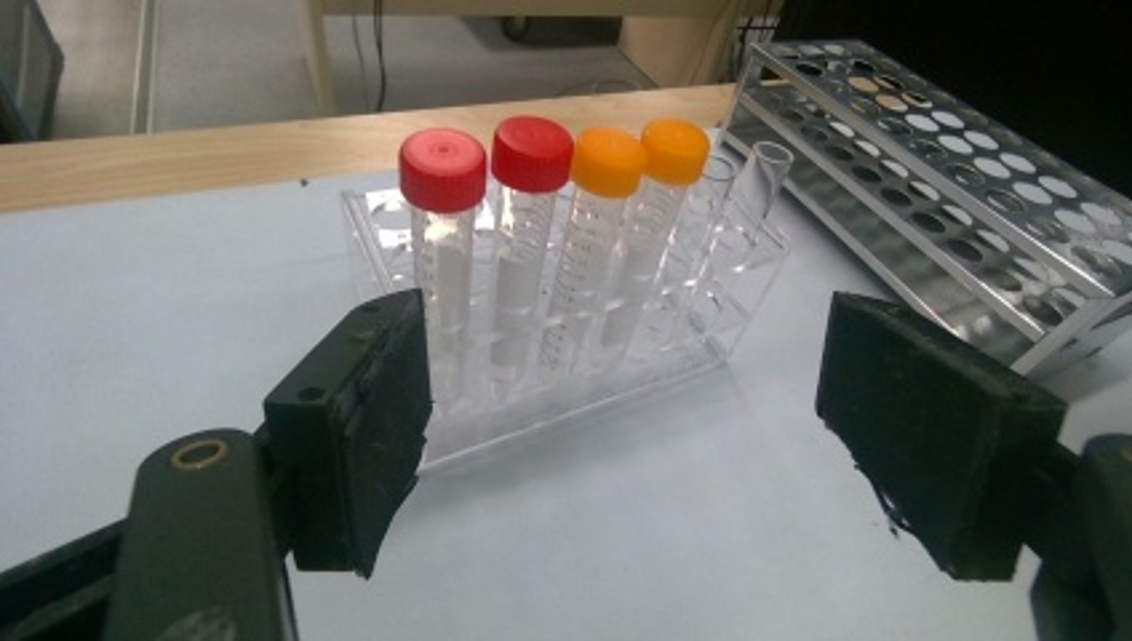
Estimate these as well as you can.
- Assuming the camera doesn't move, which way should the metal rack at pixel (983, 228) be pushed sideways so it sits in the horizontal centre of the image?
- Left.
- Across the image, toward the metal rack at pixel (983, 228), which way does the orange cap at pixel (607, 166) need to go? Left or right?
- Right.
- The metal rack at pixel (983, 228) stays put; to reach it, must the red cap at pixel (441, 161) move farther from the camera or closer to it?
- Farther.
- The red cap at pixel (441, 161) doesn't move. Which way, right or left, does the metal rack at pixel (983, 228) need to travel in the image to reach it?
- Left.
